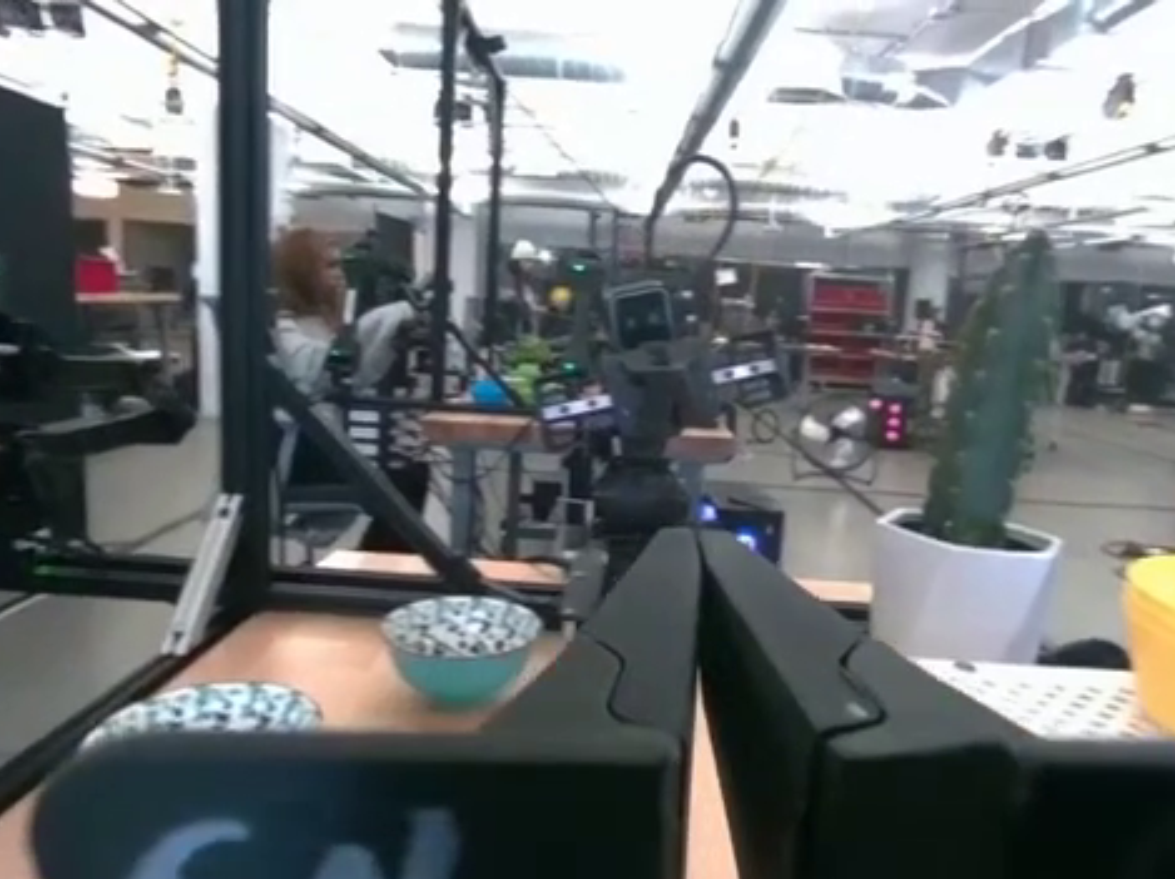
For someone facing the lens head-on, which arm, right or left, could reach the white perforated rack at x=1063, y=702 without crossing their body?
Answer:
Left
For someone standing behind the camera and looking the same way, is the white perforated rack at x=1063, y=702 to their right or left?
Answer:
Right
